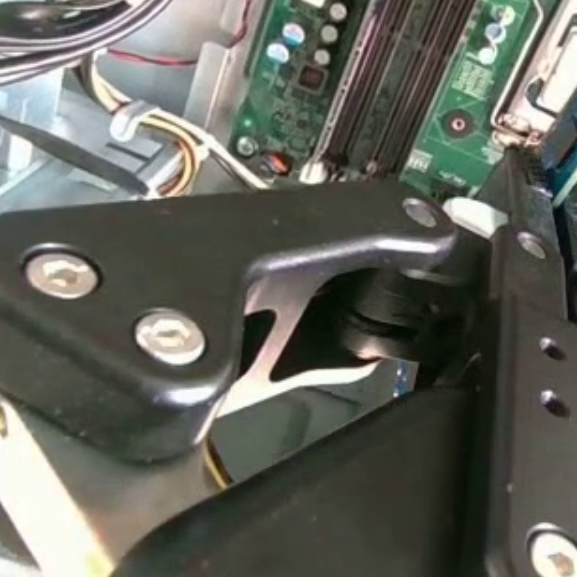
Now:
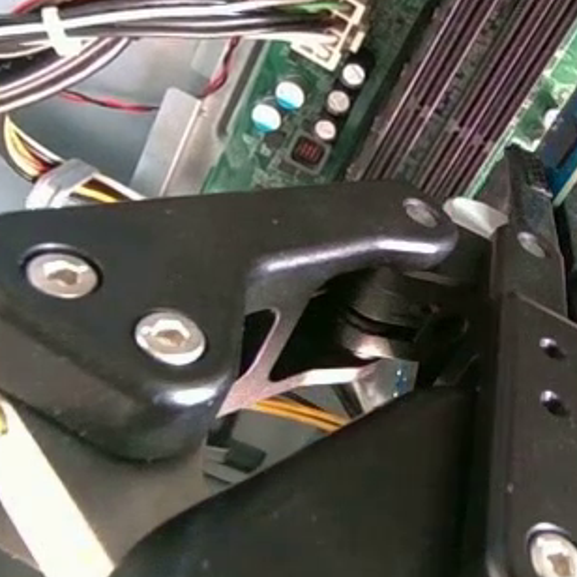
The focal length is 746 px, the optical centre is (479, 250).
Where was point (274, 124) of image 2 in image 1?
[284, 58]
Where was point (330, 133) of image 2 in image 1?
[326, 60]
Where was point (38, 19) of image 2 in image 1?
out of view
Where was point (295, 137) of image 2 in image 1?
[300, 68]
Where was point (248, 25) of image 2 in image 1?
out of view
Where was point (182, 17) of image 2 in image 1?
out of view
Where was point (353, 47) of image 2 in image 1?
out of view
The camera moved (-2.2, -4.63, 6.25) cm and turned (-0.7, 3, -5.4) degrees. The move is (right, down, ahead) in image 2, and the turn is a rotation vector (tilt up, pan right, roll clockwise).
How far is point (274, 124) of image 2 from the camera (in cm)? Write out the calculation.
Match in image 1: (284, 58)
Lens distortion: small
Without the rotation = (284, 58) rotated by (0.7, -3, 5.4) degrees = (261, 26)
Shift in y = 26 − 124 = -98 px
Pixels from centre = 26 − 250 = -224 px
Depth = (focal length × move down − pixels from centre × move ahead) / shift = (746 × (-4.63) − (-224) × 6.25) / (-98) = (-3453.98 − (-1400)) / (-98) = -2053.98 / (-98) = 21.0 cm
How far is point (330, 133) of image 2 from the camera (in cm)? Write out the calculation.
Match in image 1: (326, 60)
Lens distortion: small
Without the rotation = (326, 60) rotated by (0.7, -3, 5.4) degrees = (304, 32)
Shift in y = 32 − 133 = -101 px
Pixels from centre = 32 − 250 = -218 px
Depth = (focal length × move down − pixels from centre × move ahead) / shift = (746 × (-4.63) − (-218) × 6.25) / (-101) = (-3453.98 − (-1362.5)) / (-101) = -2091.48 / (-101) = 20.7 cm
